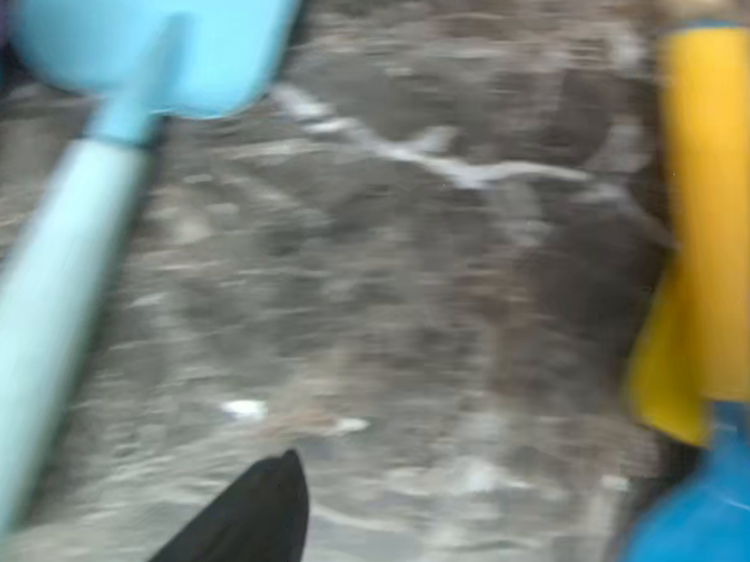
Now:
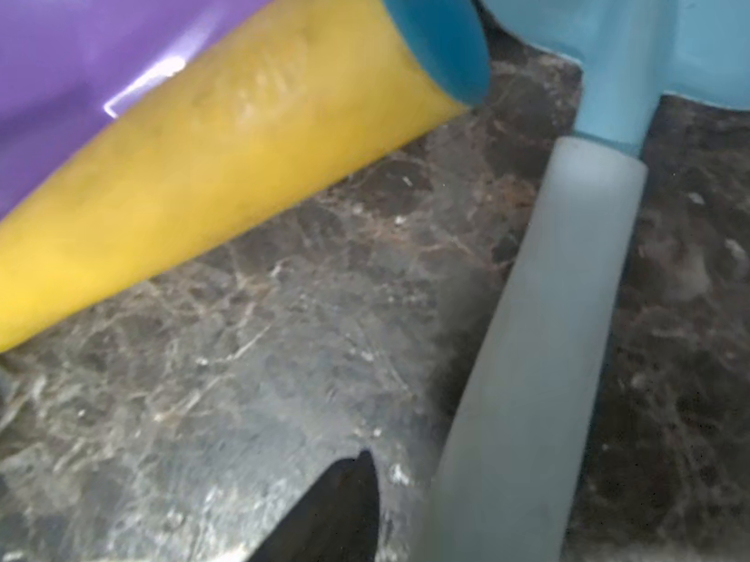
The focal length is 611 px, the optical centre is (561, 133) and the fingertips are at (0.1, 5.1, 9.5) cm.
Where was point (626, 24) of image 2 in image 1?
[138, 70]
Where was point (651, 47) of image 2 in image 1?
[152, 82]
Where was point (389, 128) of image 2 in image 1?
out of view
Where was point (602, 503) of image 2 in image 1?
[117, 385]
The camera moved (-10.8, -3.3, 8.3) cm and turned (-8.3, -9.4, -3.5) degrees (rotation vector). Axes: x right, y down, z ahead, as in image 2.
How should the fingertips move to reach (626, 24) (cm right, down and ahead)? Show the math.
Same point in image 1: (138, 70)
Lens distortion: small
Without the rotation = (138, 70) rotated by (8.3, 9.4, 3.5) degrees = (270, -33)
Parallax in x = 270 - 626 = -356 px
Pixels from centre = 270 - 561 = -291 px
Depth = (focal length * move right - pixels from centre * move ahead) / parallax = (611 * (-10.8) - (-291) * 8.3) / (-356) = (-6598.8 - (-2415.3)) / (-356) = -4183.5 / (-356) = 11.8 cm
Right of the camera ≈ 1.3 cm
Down from the camera ≈ -1.9 cm
Offset = (right, down, depth) - fingertips = (1.3, -1.9, 11.8) - (0.1, 5.1, 9.5) = (1.2, -7.0, 2.3) cm
Between the fingers? no
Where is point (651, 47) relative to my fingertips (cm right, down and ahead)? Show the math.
Same point in image 1: (152, 82)
Lens distortion: small
Without the rotation = (152, 82) rotated by (8.3, 9.4, 3.5) degrees = (282, -21)
Parallax in x = 282 - 651 = -369 px
Pixels from centre = 282 - 561 = -279 px
Depth = (focal length * move right - pixels from centre * move ahead) / parallax = (611 * (-10.8) - (-279) * 8.3) / (-369) = (-6598.8 - (-2315.7)) / (-369) = -4283.1 / (-369) = 11.6 cm
Right of the camera = (x - centre x) * depth / focal length = (651 - 561) * 11.6 / 611 = 1.7 cm
Down from the camera = (y - centre y) * depth / focal length = (47 - 133) * 11.6 / 611 = -1.6 cm
Offset = (right, down, depth) - fingertips = (1.7, -1.6, 11.6) - (0.1, 5.1, 9.5) = (1.6, -6.7, 2.1) cm
Between the fingers? no
